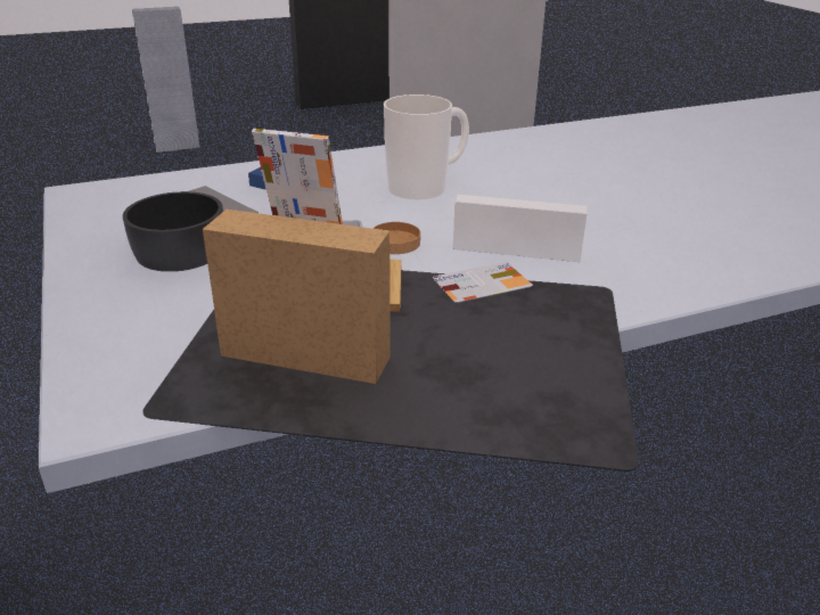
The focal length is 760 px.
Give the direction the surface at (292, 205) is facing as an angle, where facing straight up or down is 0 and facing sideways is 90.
75°.
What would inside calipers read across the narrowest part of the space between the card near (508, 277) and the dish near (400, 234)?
60 mm.
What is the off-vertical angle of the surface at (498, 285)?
90°.
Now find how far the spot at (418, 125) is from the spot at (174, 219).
295 mm.
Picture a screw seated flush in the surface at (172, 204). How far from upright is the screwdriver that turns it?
88°.
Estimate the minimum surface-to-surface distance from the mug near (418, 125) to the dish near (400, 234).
92 mm.
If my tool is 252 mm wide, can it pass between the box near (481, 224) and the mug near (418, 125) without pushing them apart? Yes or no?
No.
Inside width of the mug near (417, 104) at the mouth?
78 mm.
